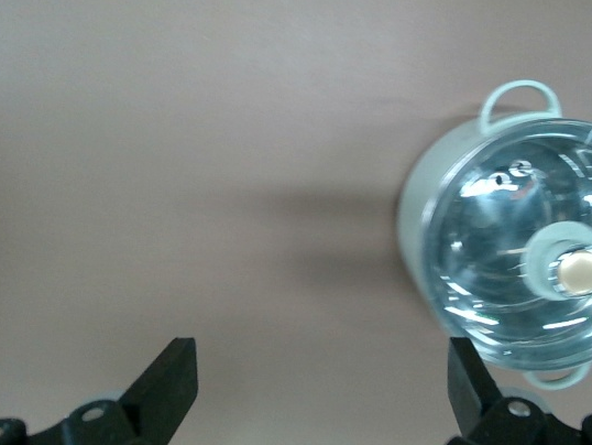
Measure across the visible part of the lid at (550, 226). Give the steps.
Actual span: about 24.5 cm
Edges: (550, 119), (550, 369)
Span in the image = 369 - 119 = 250 px
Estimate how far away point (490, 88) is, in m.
0.493
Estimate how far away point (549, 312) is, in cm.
44.9
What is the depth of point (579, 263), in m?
0.331
